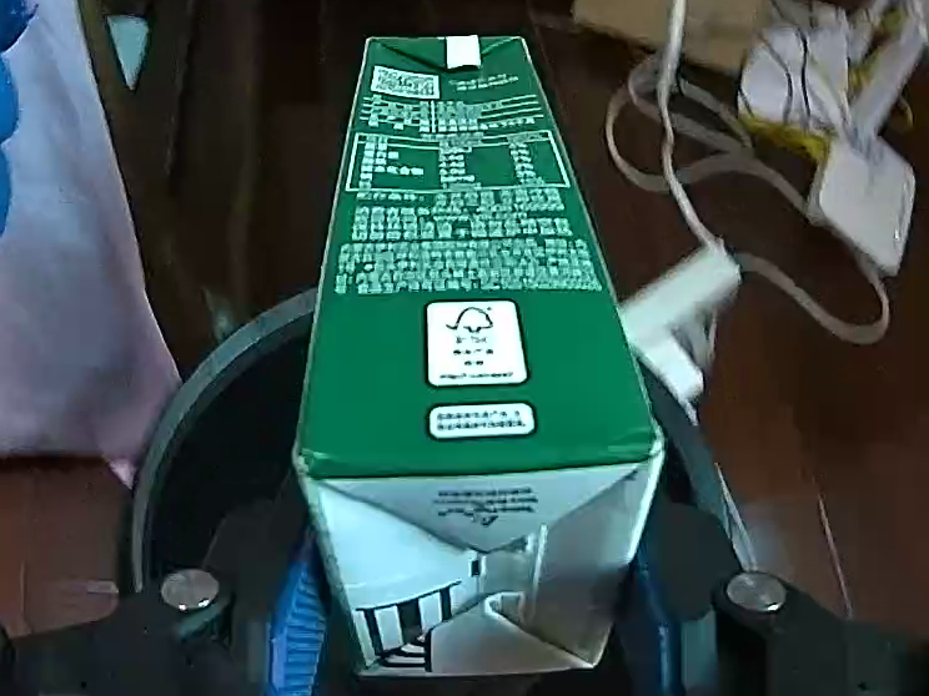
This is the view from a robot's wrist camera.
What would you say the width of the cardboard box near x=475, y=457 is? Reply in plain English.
36 mm wide.
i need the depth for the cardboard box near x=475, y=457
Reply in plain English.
I'd say 74 mm.
